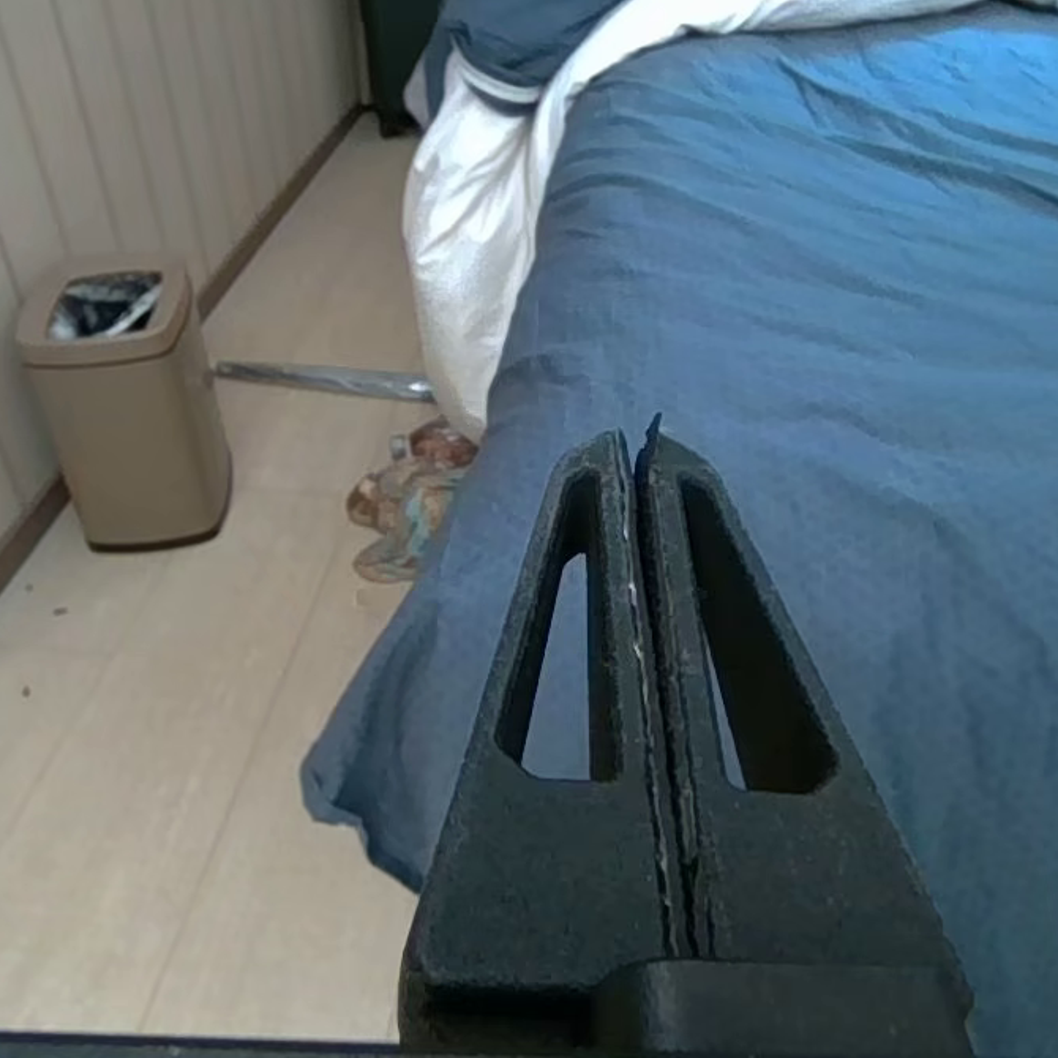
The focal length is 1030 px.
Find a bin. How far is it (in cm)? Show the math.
Location: (130, 409)
Edges: (83, 259), (180, 545)
Apparent size = sqrt((180 - 83)**2 + (545 - 259)**2) = 302 px
Real size ~ 30.5 cm
Distance from the camera = focal length * real size / apparent size = 1030 * 30.5 / 302 = 104.0 cm
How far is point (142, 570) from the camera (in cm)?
102.8
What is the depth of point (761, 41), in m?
0.813
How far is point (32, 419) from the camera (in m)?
1.052
